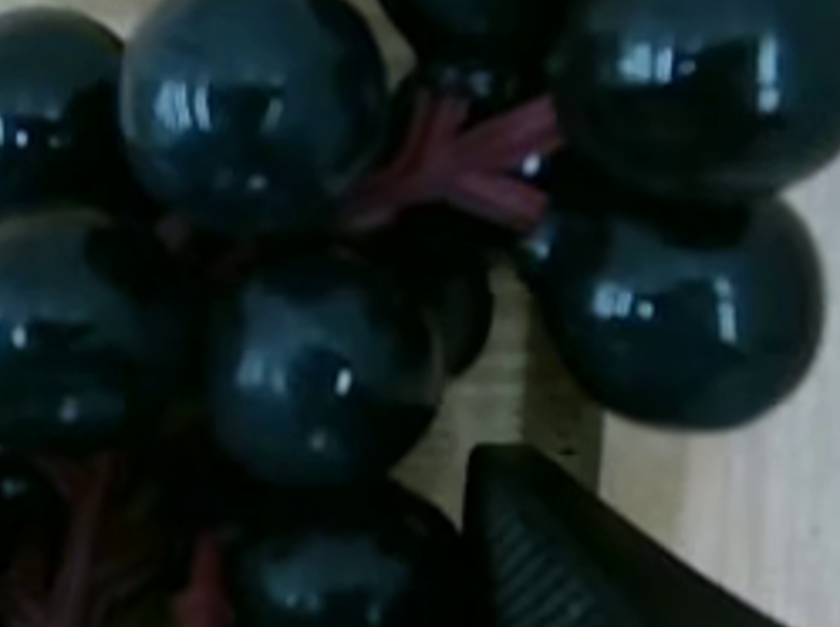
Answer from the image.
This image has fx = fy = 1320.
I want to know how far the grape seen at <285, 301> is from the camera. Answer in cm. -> Depth: 9.5 cm.
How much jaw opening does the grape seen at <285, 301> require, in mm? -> Around 18 mm, I'd say.
